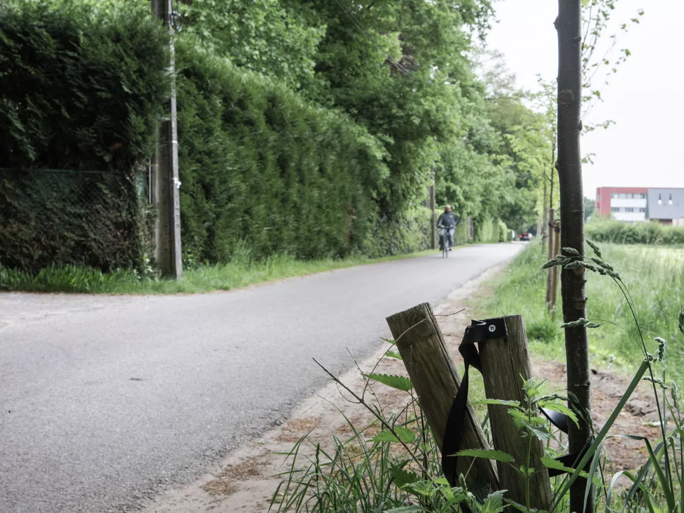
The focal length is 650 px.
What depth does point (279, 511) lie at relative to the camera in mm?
2421

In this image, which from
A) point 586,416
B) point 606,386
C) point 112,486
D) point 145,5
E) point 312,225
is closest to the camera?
point 586,416

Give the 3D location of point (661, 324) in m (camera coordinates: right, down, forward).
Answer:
(3.22, 0.69, 6.58)

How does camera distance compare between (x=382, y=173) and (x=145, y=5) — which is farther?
(x=382, y=173)

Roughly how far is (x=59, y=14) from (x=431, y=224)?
23.6 metres

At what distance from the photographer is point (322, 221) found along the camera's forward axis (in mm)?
18201

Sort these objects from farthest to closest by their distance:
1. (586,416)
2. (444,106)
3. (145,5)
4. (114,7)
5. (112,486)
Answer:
(444,106)
(145,5)
(114,7)
(112,486)
(586,416)

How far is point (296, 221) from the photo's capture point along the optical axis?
663 inches

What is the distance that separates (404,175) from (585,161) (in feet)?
41.4

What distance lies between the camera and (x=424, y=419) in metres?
2.46

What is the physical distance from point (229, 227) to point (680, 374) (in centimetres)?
997

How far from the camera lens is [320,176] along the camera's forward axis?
18.0m

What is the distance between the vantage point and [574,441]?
1.86 m

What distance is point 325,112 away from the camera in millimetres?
18764

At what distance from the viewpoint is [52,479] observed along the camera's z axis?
3.17 m

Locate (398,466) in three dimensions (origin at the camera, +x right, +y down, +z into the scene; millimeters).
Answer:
(169, 625, 1941)

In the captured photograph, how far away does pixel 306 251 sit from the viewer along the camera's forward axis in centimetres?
1742

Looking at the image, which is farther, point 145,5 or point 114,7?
point 145,5

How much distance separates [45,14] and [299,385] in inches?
335

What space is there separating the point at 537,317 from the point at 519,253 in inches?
554

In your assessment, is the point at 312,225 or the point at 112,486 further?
the point at 312,225

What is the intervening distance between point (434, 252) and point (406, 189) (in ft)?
17.6

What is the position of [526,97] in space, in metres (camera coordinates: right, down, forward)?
(4.15, -3.59, 14.67)
